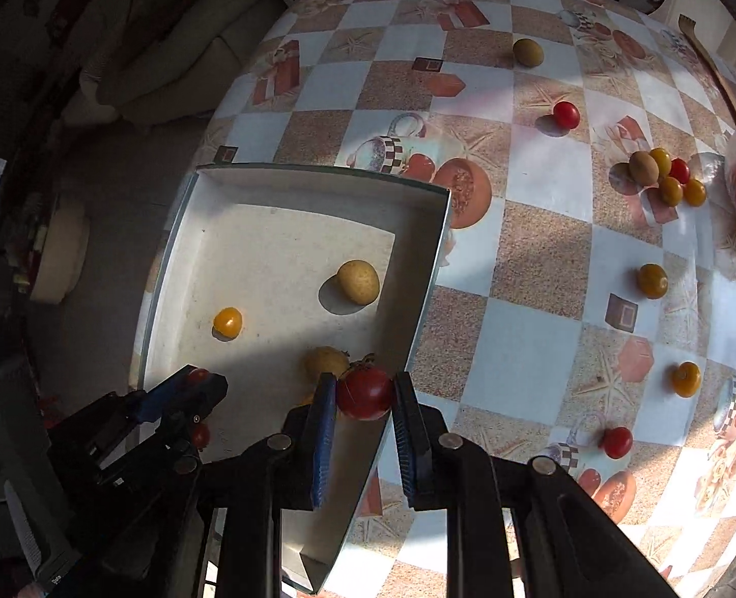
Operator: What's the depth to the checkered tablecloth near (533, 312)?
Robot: Looks like 17.2 centimeters.
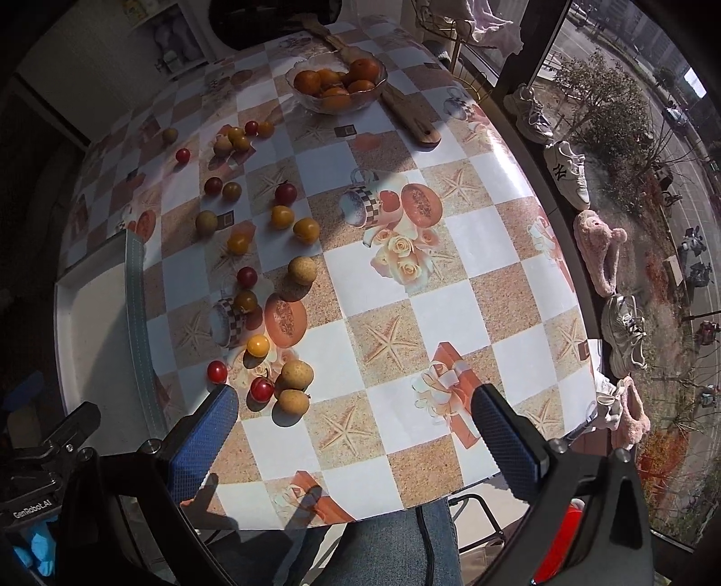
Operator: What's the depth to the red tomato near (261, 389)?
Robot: Looks like 22.8 centimeters.
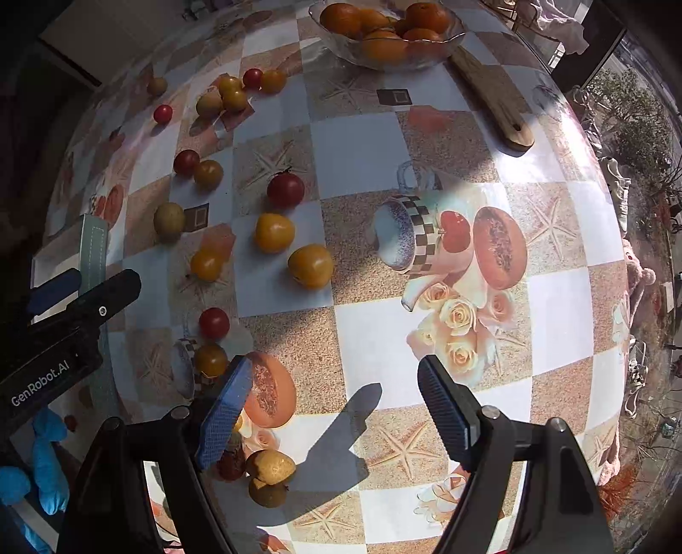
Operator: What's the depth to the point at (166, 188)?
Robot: Looks like 18.1 centimeters.
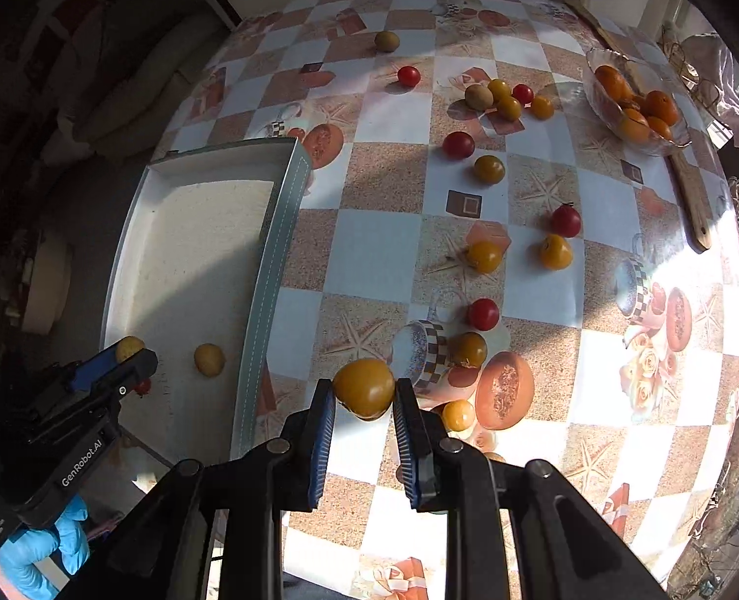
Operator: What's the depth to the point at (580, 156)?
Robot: Looks like 19.0 centimeters.
